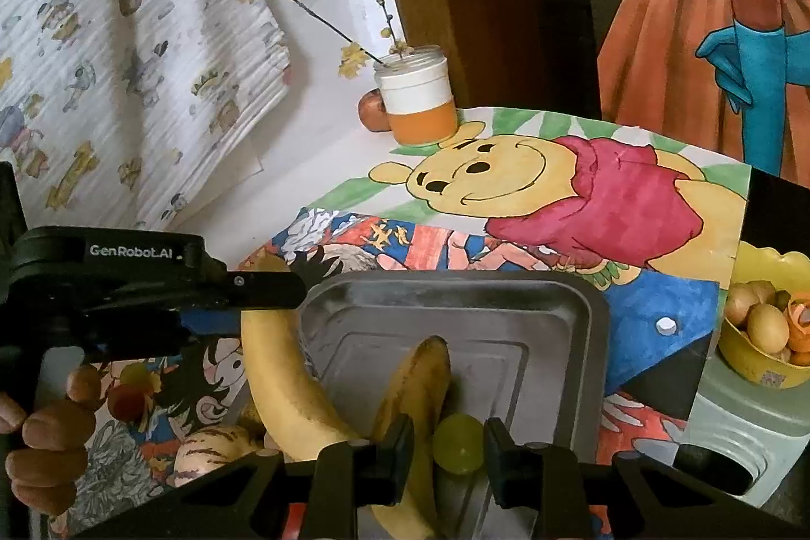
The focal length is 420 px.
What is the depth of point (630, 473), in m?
0.08
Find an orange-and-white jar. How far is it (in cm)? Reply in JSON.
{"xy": [418, 95], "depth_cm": 39.3}
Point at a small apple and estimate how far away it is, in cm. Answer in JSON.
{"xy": [373, 109], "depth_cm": 47.2}
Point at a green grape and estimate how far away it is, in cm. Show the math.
Position in the image: (456, 443)
Edge pixels: (458, 413), (458, 475)
Size in pixels = 475 - 413 = 62 px
Physical size ≈ 2.7 cm
Distance from the camera = focal length · physical size / size in pixels = 420 · 2.7 / 62 = 18.3 cm
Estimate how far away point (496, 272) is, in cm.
24.5
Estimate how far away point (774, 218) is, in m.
0.47
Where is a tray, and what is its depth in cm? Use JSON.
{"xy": [554, 345], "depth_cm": 21.0}
